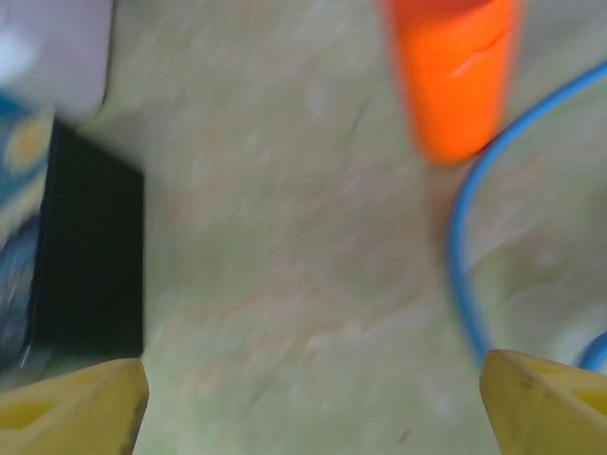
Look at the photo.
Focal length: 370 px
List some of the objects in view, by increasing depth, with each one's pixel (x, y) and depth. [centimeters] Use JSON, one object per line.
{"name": "orange plastic cup", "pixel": [452, 58], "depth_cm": 14.6}
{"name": "blue cable", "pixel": [469, 332], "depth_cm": 19.1}
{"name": "black box", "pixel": [85, 294], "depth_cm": 23.4}
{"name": "white plastic container", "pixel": [54, 53], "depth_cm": 33.6}

